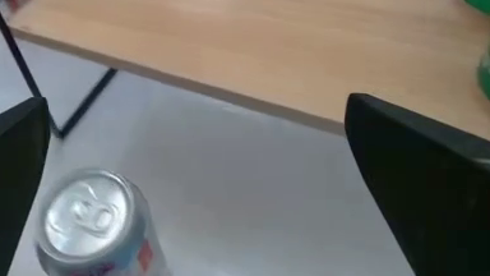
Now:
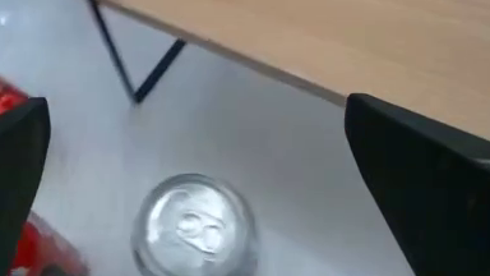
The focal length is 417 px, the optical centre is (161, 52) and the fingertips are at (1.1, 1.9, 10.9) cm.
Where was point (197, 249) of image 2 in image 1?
[87, 230]
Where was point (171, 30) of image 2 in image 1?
[85, 53]
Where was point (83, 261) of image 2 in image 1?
out of view
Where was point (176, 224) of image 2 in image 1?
[71, 211]
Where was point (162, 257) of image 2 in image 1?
[56, 241]
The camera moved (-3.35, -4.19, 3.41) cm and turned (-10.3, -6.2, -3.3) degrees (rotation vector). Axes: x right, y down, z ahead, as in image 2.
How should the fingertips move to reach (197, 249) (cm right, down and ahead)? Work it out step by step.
In image 1: (87, 230)
Lens distortion: small
Corrected for the turn = (87, 230) rotated by (10.3, 6.2, 3.3) degrees = (128, 142)
Parallax in y = 142 - 249 = -107 px
Pixels from centre = 142 - 52 = 90 px
Depth = (focal length * move down - pixels from centre * move ahead) / parallax = (417 * (-4.19) - 90 * 3.41) / (-107) = (-1747.23 - 306.9) / (-107) = -2054.13 / (-107) = 19.2 cm
Right of the camera = (x - centre x) * depth / focal length = (197 - 161) * 19.2 / 417 = 1.7 cm
Down from the camera = (y - centre y) * depth / focal length = (249 - 52) * 19.2 / 417 = 9.1 cm
From the fingertips = (right, down, depth) - fingertips = (1.7, 9.1, 19.2) - (1.1, 1.9, 10.9) = (0.6, 7.2, 8.3) cm
If I closed now, would that point be between the fingertips? no
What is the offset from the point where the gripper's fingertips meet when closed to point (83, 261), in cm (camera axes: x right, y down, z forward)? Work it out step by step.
In image 1: out of view, so can't triangulate
Depth ≈ 31.3 cm
Right of the camera = (x - centre x) * depth / focal length = (83 - 161) * 31.3 / 417 = -5.9 cm
Down from the camera = (y - centre y) * depth / focal length = (261 - 52) * 31.3 / 417 = 15.7 cm
From the fingertips = (right, down, depth) - fingertips = (-5.9, 15.7, 31.3) - (1.1, 1.9, 10.9) = (-7.0, 13.8, 20.4) cm
If I closed now, would that point be between the fingertips? no
